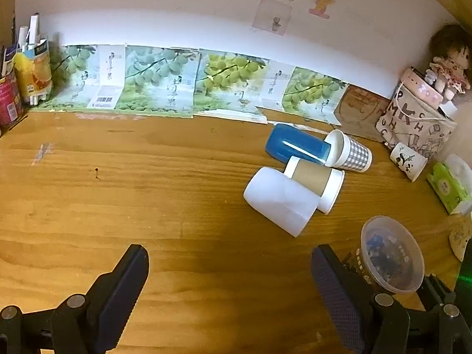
Q1. In a horizontally flipped copy of this photo, which side would the green tissue pack be on compared with the white cup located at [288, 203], right or left?
A1. left

Q2. Asked which side of the white cup the green tissue pack is on, which answer would be a lie, right or left?
A2. left

